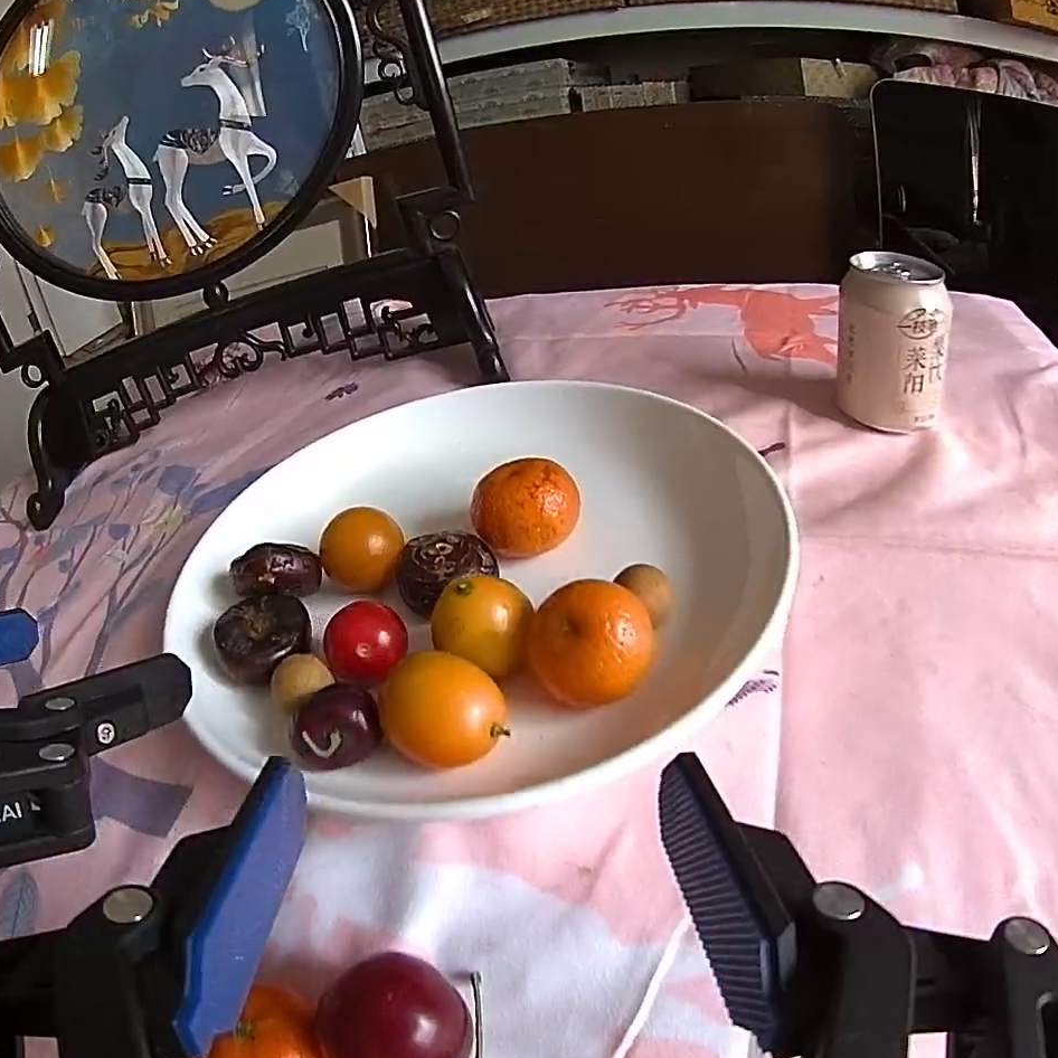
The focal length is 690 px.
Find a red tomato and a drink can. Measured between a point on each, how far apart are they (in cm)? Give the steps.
Red tomato: at (362, 642), depth ≈ 23.2 cm
Drink can: at (890, 299), depth ≈ 27.9 cm
Offset in the image plane ≈ 29.3 cm
Depth offset = 27.9 − 23.2 = 4.7 cm
Total distance = √(offset in the image plane² + depth offset²) = √(29.3² + 4.7²) = 29.7 cm
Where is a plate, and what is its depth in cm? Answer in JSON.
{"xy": [679, 496], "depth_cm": 29.5}
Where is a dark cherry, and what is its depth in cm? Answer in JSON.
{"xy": [257, 632], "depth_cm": 25.6}
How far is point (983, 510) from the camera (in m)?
0.252
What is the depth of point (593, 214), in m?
0.986
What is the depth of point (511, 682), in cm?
24.2
